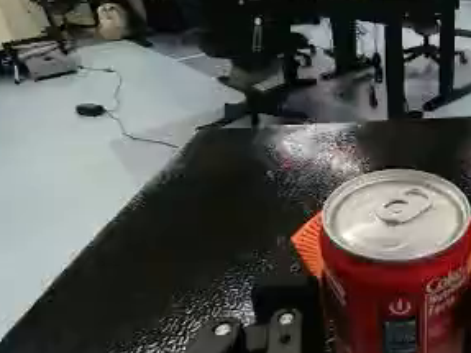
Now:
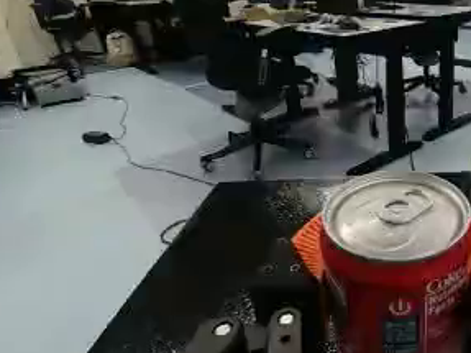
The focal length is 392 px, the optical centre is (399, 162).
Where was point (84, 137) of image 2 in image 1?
[78, 109]
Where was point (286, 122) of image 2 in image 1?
[283, 92]
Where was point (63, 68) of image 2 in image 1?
[54, 40]
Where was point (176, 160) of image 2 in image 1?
[171, 131]
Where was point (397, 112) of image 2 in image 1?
[397, 82]
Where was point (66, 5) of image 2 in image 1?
out of view
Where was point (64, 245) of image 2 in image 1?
[59, 217]
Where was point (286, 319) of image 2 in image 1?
on the gripper
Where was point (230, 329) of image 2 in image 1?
on the gripper
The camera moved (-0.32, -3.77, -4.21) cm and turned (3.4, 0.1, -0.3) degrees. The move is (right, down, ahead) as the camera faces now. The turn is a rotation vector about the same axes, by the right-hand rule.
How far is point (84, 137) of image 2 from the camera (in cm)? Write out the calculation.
Same point in image 1: (78, 109)
Lens distortion: small
Without the rotation = (78, 109) rotated by (-3.4, -0.1, 0.3) degrees = (79, 131)
Parallax in y = 131 - 137 = -6 px, too small to triangulate
Depth ~ 271.1 cm
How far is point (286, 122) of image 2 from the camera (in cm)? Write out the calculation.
Same point in image 1: (283, 92)
Lens distortion: small
Without the rotation = (283, 92) rotated by (-3.4, -0.1, 0.3) degrees = (284, 115)
Parallax in y = 115 - 122 = -7 px, too small to triangulate
Depth ~ 289.9 cm
